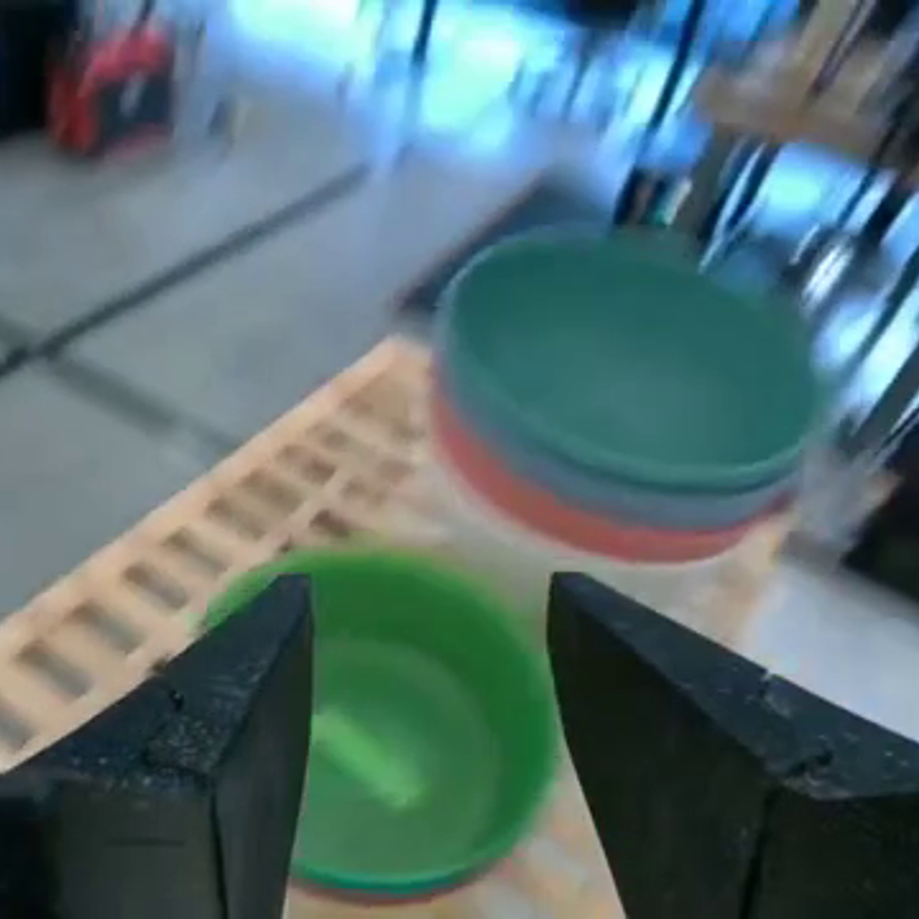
Q1. Compared with panning left, does panning the camera right carry less or more chance of the red bowl at x=636, y=545 blocking the middle of the view?
A1. more

Q2. With x growing to the right, is centre_x minus the red bowl at x=636, y=545's x greater than zero?
A2. no

